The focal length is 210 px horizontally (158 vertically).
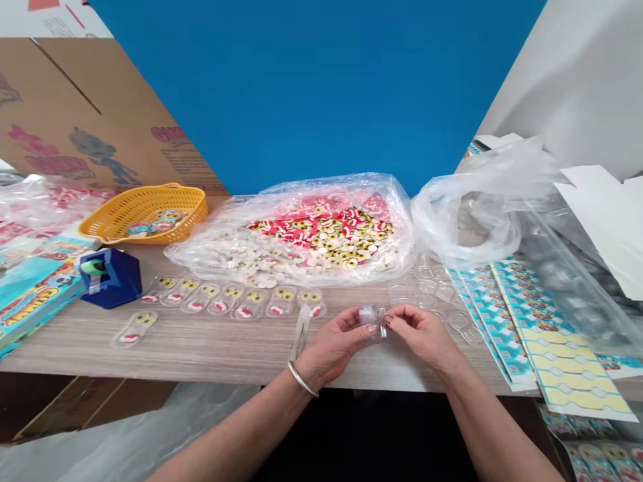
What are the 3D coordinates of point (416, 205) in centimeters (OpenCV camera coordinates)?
(20.2, -10.1, 41.5)

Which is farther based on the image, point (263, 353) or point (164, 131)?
point (164, 131)

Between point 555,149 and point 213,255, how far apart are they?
1230 millimetres

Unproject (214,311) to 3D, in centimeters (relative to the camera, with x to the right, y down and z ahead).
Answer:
(-20.8, 18.7, 45.5)

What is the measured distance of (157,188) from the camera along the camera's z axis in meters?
0.65

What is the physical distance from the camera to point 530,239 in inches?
16.63

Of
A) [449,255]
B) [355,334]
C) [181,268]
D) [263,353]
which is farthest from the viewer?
[181,268]

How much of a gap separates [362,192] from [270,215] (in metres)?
0.26

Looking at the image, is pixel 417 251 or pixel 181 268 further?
pixel 181 268

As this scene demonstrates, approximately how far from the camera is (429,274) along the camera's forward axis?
445 mm

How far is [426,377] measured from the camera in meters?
0.32

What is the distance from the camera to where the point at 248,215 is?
58.6 centimetres

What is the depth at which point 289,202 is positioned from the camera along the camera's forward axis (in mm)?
566

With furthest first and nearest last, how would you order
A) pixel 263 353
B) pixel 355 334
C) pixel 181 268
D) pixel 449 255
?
pixel 181 268 → pixel 449 255 → pixel 263 353 → pixel 355 334

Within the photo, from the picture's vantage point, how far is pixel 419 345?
0.840 feet

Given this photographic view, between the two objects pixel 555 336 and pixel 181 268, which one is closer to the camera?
pixel 555 336

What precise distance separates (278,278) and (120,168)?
2.137 feet

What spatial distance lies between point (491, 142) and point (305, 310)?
3.910 feet

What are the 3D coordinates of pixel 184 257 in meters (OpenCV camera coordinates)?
(-0.292, 0.047, 0.506)

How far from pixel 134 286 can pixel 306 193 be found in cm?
45.6

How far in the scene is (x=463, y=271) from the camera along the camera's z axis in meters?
0.44

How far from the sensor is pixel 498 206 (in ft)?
1.44

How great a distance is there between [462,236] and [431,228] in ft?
0.61
